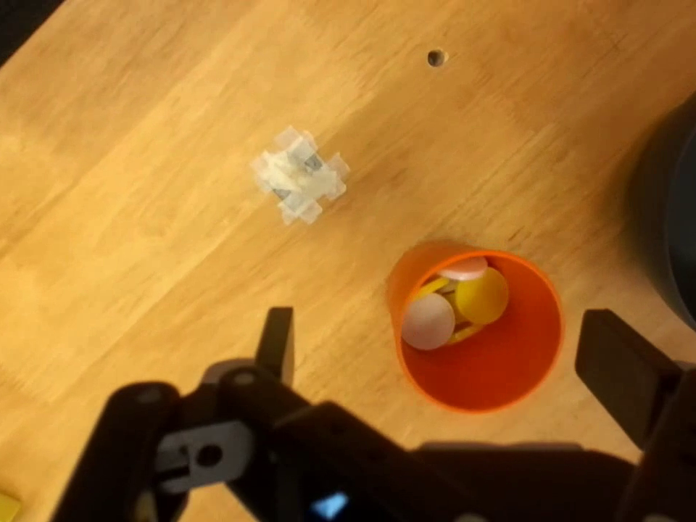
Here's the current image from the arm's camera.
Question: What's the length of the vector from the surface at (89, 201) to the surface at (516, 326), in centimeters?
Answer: 24.0 cm

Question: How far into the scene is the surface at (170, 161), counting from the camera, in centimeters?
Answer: 29.4 cm

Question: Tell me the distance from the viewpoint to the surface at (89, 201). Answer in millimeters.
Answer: 295 mm

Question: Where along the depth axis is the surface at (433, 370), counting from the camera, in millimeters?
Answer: 268 mm

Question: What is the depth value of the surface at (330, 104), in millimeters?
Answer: 294 mm

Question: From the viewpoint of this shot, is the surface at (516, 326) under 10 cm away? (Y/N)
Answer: N

